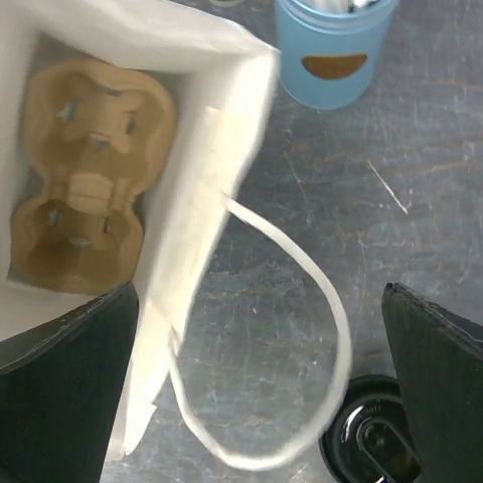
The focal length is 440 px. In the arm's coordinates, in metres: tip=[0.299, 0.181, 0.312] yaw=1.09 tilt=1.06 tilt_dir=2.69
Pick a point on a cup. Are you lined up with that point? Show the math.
Cup: pixel (329, 42)
Going straight down, the gripper lands at: (280, 310)
Offset right in the image ≈ 0.045 m
Offset up in the image ≈ 0.213 m
Image right, in the arm's axes = (cos(yaw), sin(yaw)) = (cos(1.09), sin(1.09)) = (0.462, 0.887)
Image up, in the arm's axes = (-sin(yaw), cos(yaw)) = (-0.887, 0.462)
Move = offset right × image right + offset up × image up = 0.045 × (0.462, 0.887) + 0.213 × (-0.887, 0.462) = (-0.168, 0.138) m
Target = tip + move = (0.299, 0.181) + (-0.168, 0.138) = (0.131, 0.319) m
Length of the move = √((-0.168)² + 0.138²) = 0.217 m
Lined up (within 0.02 m)? 0.217 ≥ 0.02, so no
